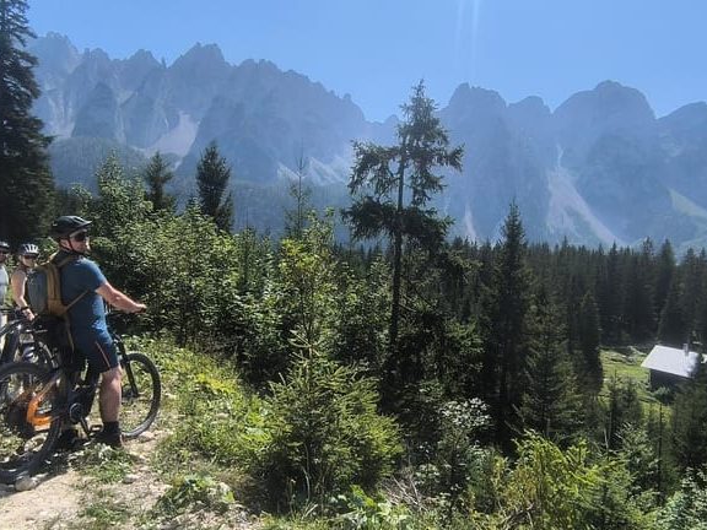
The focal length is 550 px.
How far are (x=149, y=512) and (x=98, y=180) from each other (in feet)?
51.1

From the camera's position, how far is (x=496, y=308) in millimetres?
38339

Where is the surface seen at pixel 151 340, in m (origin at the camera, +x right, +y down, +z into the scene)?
(-3.86, 1.45, 10.65)

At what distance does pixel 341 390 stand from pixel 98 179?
15.5 metres

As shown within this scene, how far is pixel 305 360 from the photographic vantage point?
5.79 metres

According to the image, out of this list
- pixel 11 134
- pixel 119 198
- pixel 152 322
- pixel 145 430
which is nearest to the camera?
pixel 145 430

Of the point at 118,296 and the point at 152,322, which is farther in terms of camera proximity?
the point at 152,322

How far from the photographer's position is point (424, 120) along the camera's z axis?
19.6 m

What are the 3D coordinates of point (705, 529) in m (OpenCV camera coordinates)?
(4.70, 3.54, 7.39)

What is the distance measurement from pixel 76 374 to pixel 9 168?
3157cm

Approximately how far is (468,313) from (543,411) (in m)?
28.2

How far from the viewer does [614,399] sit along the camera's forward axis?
36.8 metres

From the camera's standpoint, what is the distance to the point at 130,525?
15.0ft

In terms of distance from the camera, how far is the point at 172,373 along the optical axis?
9044 millimetres

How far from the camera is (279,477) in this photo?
536cm

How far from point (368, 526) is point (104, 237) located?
13.6 m

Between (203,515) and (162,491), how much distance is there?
635 mm

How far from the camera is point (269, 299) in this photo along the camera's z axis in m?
13.5

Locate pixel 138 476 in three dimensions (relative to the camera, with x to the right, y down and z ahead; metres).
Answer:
(-2.10, 2.06, 5.42)

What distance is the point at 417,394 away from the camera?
17.9 metres

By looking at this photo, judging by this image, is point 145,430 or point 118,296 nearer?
point 118,296

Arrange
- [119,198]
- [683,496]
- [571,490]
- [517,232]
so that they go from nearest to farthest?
[571,490] → [683,496] → [119,198] → [517,232]

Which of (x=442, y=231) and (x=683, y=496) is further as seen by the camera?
(x=442, y=231)
